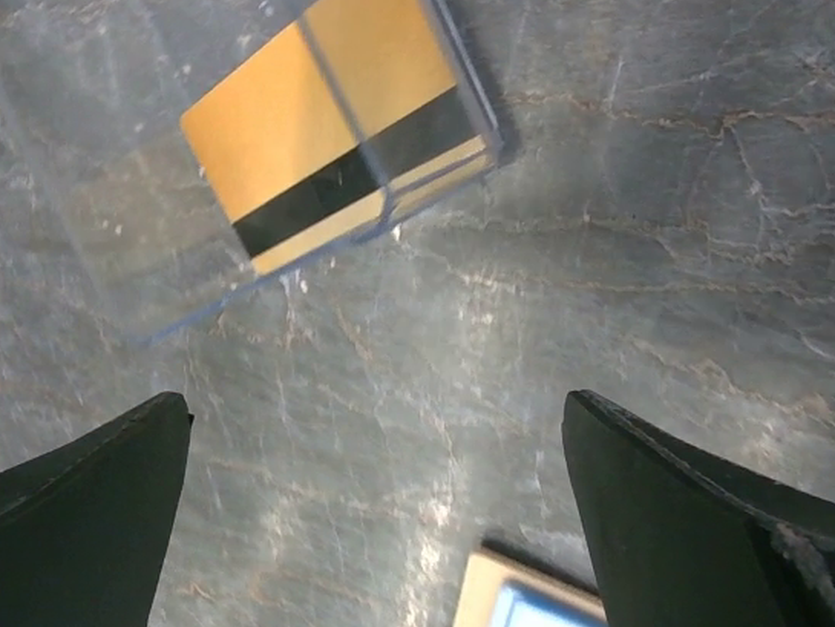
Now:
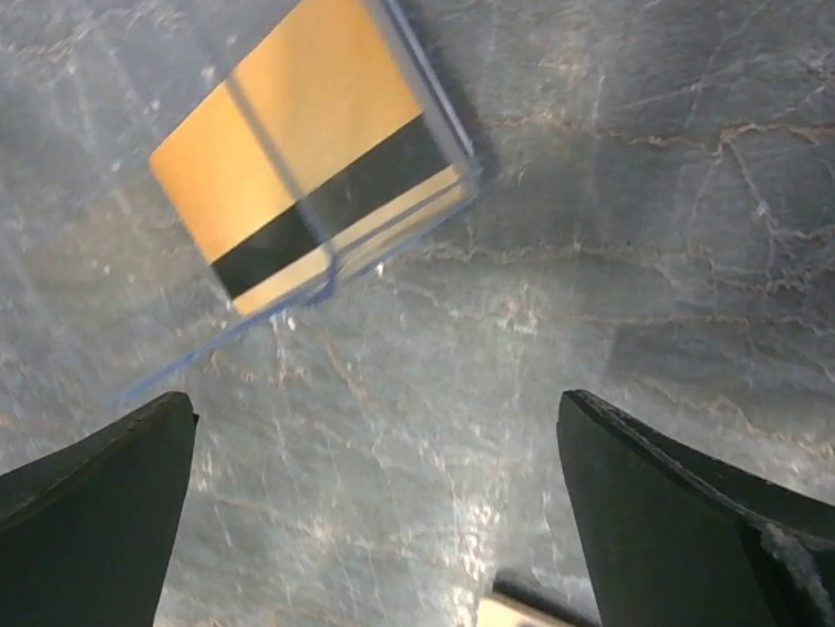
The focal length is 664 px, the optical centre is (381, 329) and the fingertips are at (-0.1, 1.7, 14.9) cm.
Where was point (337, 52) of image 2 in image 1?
[377, 27]
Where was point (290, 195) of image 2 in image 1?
[315, 162]
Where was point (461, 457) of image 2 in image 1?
[461, 418]
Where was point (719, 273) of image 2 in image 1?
[713, 246]
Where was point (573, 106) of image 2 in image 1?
[593, 88]
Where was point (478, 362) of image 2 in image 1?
[485, 326]
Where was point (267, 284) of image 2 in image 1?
[285, 245]
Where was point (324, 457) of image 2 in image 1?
[324, 419]
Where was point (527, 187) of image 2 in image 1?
[544, 161]
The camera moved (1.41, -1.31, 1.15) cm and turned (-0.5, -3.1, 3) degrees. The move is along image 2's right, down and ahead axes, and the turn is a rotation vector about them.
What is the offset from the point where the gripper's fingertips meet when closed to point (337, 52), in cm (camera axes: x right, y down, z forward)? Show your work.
Same point in image 1: (377, 27)
Lens distortion: small
With the camera's turn undone = (377, 27) rotated by (0.5, 3.1, -3) degrees = (397, 20)
Shift in x = 397 − 337 = 60 px
Pixels from centre = 397 − 381 = 16 px
Depth = (focal length × move right − pixels from centre × move ahead) / shift = (664 × 1.41 − 16 × 1.15) / 60 = (936.24 − 18.4) / 60 = 917.84 / 60 = 15.3 cm
Right of the camera = (x − centre x) × depth / focal length = (337 − 381) × 15.3 / 664 = -1.0 cm
Down from the camera = (y − centre y) × depth / focal length = (52 − 329) × 15.3 / 664 = -6.4 cm
From the fingertips = (right, down, depth) − fingertips = (-1.0, -6.4, 15.3) − (-0.1, 1.7, 14.9) = (-0.9, -8.1, 0.4) cm
Would closing now pinch that exact spot? no
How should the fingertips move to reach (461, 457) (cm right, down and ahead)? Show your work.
Same point in image 1: (461, 418)
Lens distortion: small
With the camera's turn undone = (461, 418) rotated by (0.5, 3.1, -3) degrees = (502, 408)
Shift in y = 408 − 457 = -49 px
Pixels from centre = 408 − 329 = 79 px
Depth = (focal length × move down − pixels from centre × move ahead) / shift = (664 × (-1.31) − 79 × 1.15) / (-49) = (-869.84 − 90.85) / (-49) = -960.69 / (-49) = 19.6 cm
Right of the camera = (x − centre x) × depth / focal length = (461 − 381) × 19.6 / 664 = 2.4 cm
Down from the camera = (y − centre y) × depth / focal length = (457 − 329) × 19.6 / 664 = 3.8 cm
From the fingertips = (right, down, depth) − fingertips = (2.4, 3.8, 19.6) − (-0.1, 1.7, 14.9) = (2.5, 2.1, 4.7) cm
Would closing now pinch that exact spot? no
